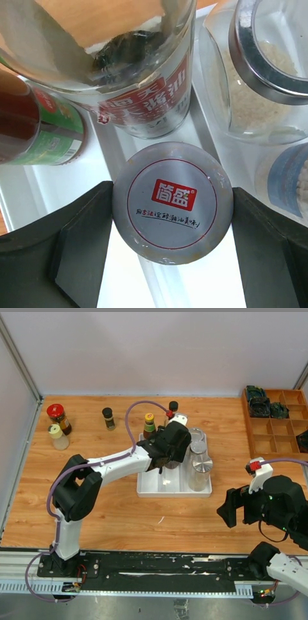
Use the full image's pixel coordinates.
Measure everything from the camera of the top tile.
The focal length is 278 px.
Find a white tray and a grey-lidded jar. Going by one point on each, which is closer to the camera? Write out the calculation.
White tray: at (40, 192), depth ≈ 23.7 cm
Grey-lidded jar: at (172, 212), depth ≈ 13.5 cm
Comparison: 13.5 < 23.7
Closer to the camera: grey-lidded jar
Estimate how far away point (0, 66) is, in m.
0.243
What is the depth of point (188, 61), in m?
0.109
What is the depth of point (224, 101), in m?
0.172
